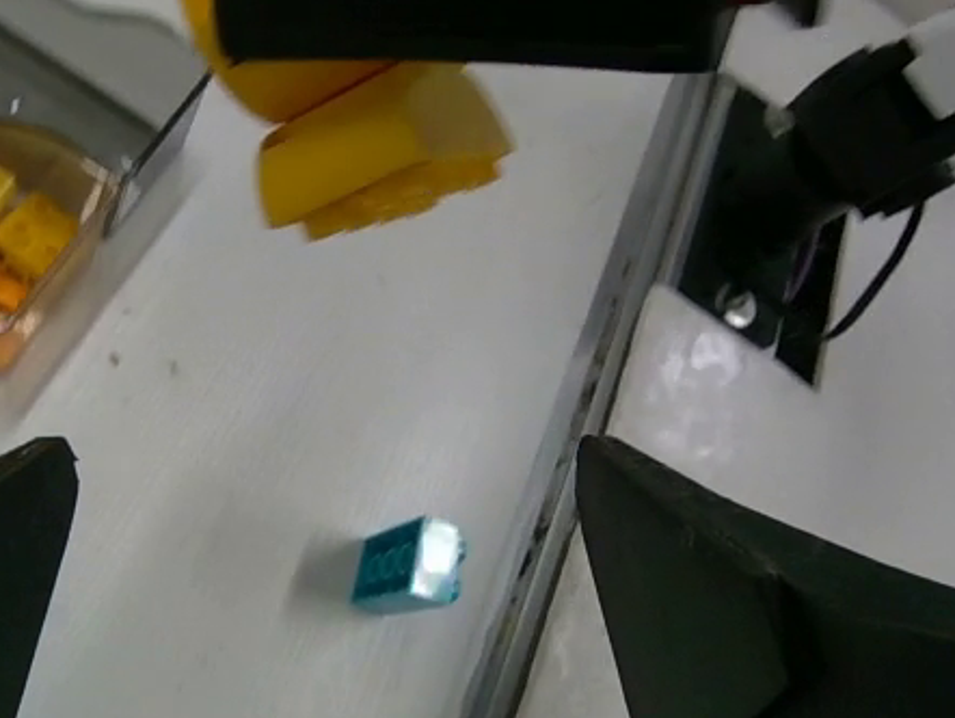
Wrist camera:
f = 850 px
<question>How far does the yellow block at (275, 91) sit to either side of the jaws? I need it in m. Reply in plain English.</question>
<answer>About 0.008 metres left, I think.</answer>
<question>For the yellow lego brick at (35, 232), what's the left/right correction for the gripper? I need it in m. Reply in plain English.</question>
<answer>Best guess: 0.126 metres left.</answer>
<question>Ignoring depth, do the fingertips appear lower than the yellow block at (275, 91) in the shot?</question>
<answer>Yes.</answer>
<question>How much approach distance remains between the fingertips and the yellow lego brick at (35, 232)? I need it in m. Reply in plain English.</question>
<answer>0.184 metres along the approach axis.</answer>
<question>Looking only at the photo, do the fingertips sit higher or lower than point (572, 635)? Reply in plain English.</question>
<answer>In the photo, the fingertips appear higher than point (572, 635).</answer>
